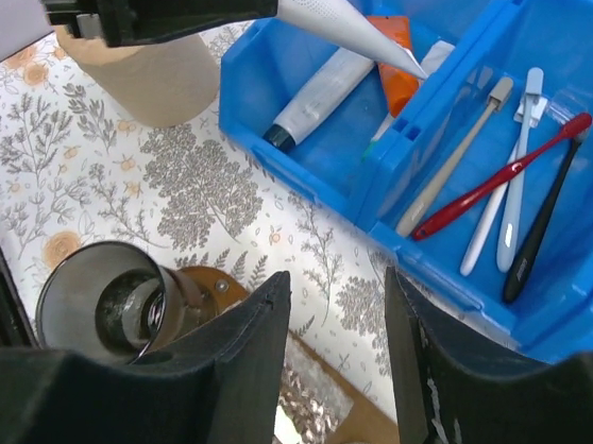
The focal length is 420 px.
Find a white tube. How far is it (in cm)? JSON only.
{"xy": [324, 91], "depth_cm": 40.1}
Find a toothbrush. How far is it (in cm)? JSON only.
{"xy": [506, 249], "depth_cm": 35.5}
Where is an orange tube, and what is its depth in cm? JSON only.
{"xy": [400, 86], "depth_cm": 35.6}
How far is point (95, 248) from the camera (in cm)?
26.0
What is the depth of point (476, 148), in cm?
39.1
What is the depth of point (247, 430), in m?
0.08
